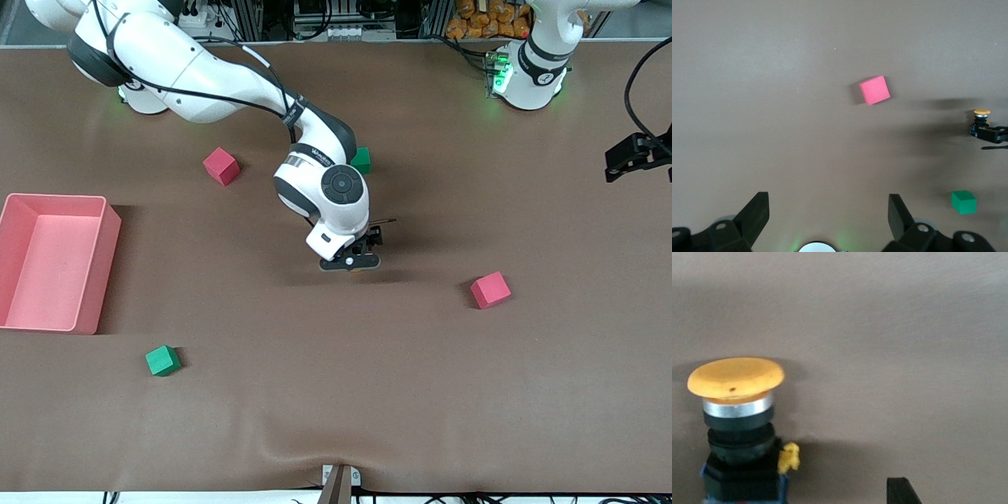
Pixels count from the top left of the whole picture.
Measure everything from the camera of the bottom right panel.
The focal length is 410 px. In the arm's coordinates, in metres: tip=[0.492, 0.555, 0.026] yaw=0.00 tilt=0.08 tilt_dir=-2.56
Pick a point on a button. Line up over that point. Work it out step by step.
Button: pixel (737, 451)
Going straight down, the gripper lands at: (767, 483)
Offset right in the picture ~ -0.012 m
Offset up in the picture ~ 0.014 m
Picture right, in the arm's axes = (cos(yaw), sin(yaw)) = (cos(0.00), sin(0.00)) = (1.000, 0.000)
Picture up, in the arm's axes = (-sin(yaw), cos(yaw)) = (0.000, 1.000)
Move = offset right * picture right + offset up * picture up = -0.012 * (1.000, 0.000) + 0.014 * (0.000, 1.000) = (-0.012, 0.014) m
Goal = tip + move = (0.492, 0.555) + (-0.012, 0.014) = (0.480, 0.569) m
Distance to move = sqrt((-0.012)**2 + 0.014**2) = 0.018 m
Lined up before the move (within 0.02 m)? 0.018 < 0.02, so yes
